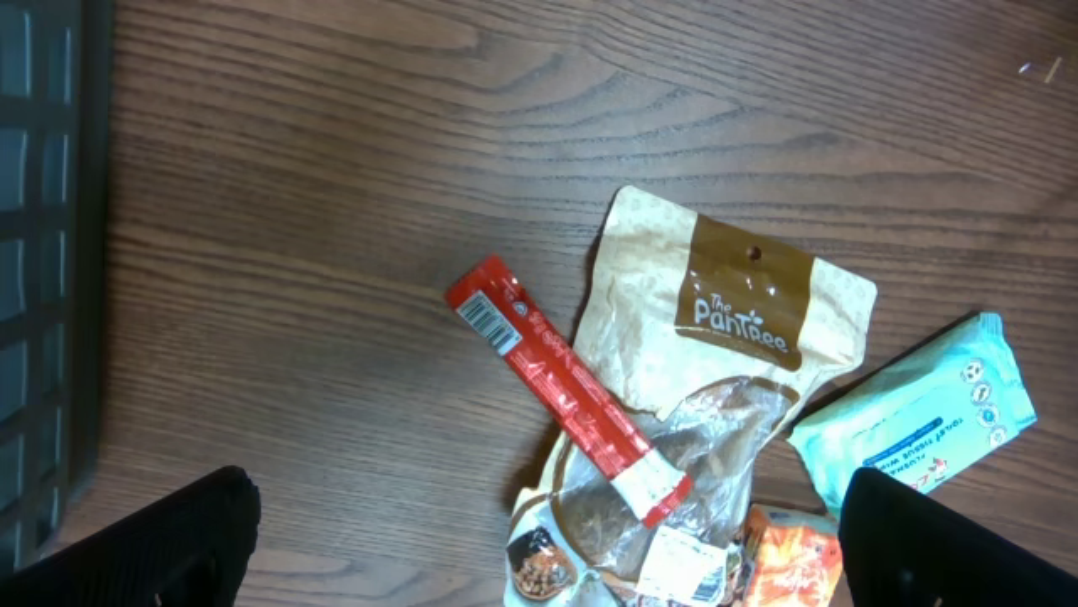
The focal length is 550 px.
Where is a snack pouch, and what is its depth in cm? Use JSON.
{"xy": [725, 322], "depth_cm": 26.5}
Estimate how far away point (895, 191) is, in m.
0.285
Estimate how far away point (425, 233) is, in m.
0.263
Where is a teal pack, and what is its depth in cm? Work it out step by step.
Location: (940, 407)
Endpoints: (814, 483), (1016, 366)
Size in pixels = √((1016 − 814)² + (483 − 366)²) = 233 px
Physical size ≈ 12.6 cm
Distance = focal length × physical size ÷ size in pixels = 550 × 12.6 ÷ 233 = 29.7 cm
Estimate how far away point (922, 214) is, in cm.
29.0
